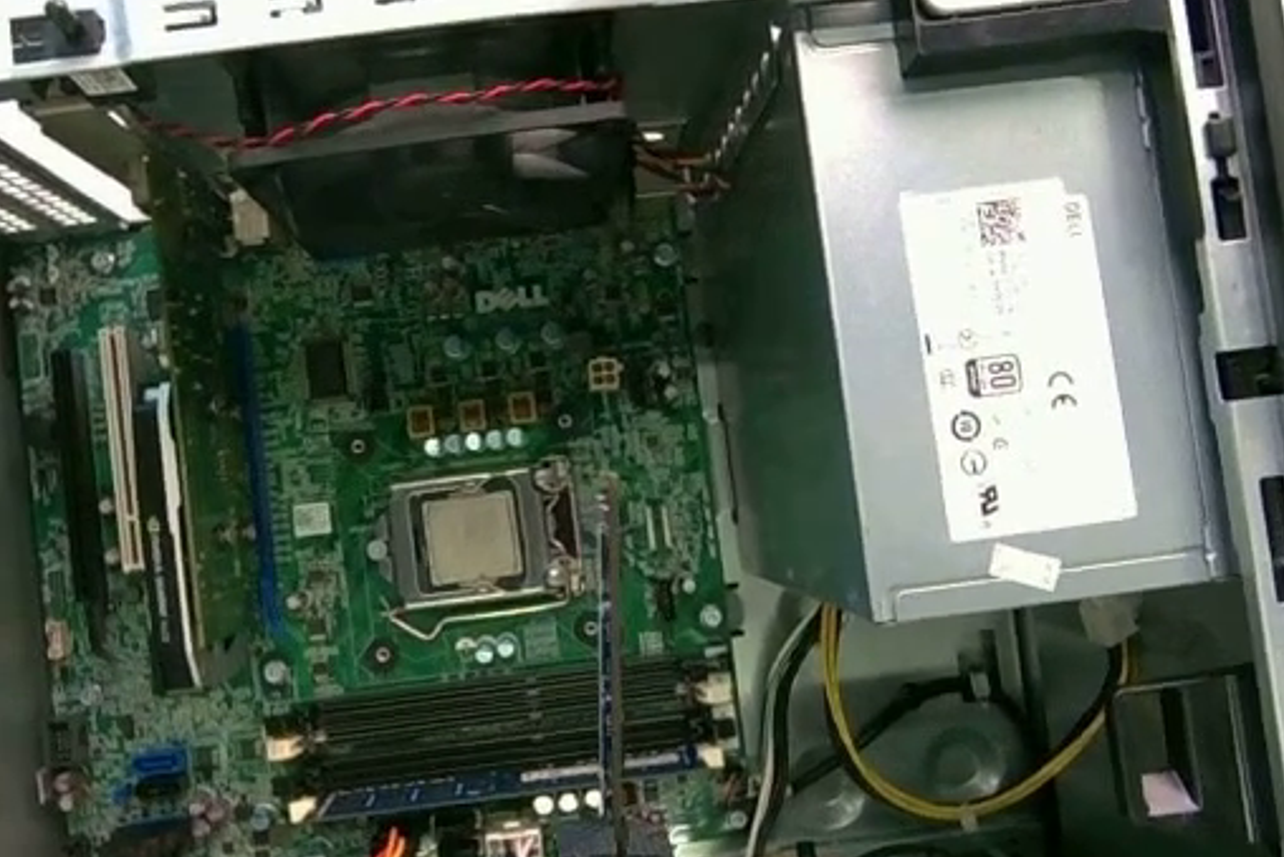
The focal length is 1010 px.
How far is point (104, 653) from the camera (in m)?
0.355
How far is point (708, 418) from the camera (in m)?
0.368
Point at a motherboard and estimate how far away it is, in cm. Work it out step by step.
Pixel: (334, 489)
Opposite edges: (39, 549), (711, 481)
Apparent span = sqrt((711 - 39)^2 + (549 - 481)^2) = 675 px
True span: about 24.2 cm
Distance from the camera = focal length * true span / apparent span = 1010 * 24.2 / 675 = 36.2 cm
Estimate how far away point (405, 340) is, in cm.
36.3
